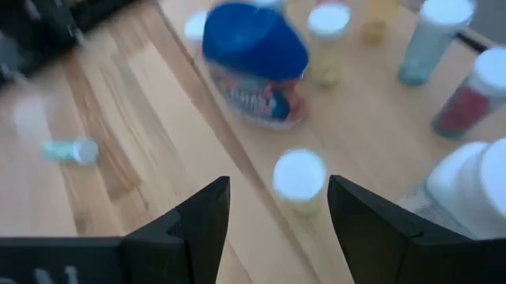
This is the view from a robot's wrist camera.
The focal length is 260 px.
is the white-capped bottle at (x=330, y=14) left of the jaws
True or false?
False.
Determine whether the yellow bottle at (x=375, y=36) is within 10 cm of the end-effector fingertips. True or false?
False.
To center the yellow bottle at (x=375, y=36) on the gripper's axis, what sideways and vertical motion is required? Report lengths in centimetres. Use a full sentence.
To line the gripper up with the yellow bottle at (x=375, y=36) in its own frame, it should move 9.2 cm right and 6.6 cm up.
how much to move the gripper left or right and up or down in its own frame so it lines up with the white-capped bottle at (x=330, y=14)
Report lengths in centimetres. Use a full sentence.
Aligning the claw with the white-capped bottle at (x=330, y=14) in the end effector's frame takes 3.8 cm right and 7.7 cm up.
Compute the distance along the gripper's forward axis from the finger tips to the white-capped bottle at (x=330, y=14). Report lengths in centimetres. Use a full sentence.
Ignoring sideways offset, the white-capped bottle at (x=330, y=14) is ahead of the fingertips along the tool axis by 9.2 cm.
